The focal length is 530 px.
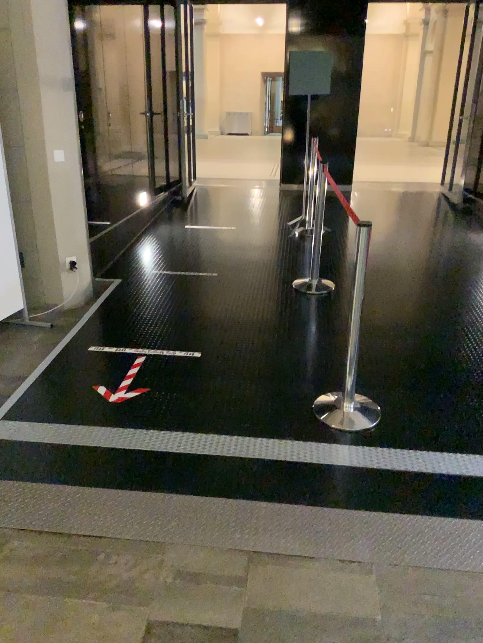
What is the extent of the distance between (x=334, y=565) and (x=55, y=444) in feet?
4.58

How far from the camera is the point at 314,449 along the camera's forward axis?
252cm

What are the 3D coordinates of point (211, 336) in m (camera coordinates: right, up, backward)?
(-0.20, -0.15, -3.66)

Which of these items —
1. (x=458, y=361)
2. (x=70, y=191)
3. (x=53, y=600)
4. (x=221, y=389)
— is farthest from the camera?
(x=70, y=191)

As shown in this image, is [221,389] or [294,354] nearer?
[221,389]

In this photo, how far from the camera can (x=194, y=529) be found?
2084mm

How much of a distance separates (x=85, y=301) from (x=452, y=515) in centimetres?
332

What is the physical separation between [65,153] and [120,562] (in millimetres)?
3111

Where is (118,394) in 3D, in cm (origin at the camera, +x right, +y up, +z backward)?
(-68, -44, -295)

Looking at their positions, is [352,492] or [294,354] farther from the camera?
[294,354]

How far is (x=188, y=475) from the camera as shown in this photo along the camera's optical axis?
2.38 meters

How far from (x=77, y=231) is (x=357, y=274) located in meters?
2.65

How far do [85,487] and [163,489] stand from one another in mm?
335

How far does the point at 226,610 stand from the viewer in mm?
1765

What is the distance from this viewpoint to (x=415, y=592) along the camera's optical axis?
1.84 meters

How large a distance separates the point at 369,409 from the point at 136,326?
1.82 m

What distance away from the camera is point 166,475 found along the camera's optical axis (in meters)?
2.37

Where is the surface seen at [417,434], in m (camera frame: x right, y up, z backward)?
(0.88, -0.60, -2.65)

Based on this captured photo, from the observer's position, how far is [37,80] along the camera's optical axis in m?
3.73

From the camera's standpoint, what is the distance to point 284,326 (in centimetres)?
376

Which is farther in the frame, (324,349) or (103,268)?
(103,268)

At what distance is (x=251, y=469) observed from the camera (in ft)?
7.93

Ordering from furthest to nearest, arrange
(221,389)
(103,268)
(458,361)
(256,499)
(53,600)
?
(103,268), (458,361), (221,389), (256,499), (53,600)
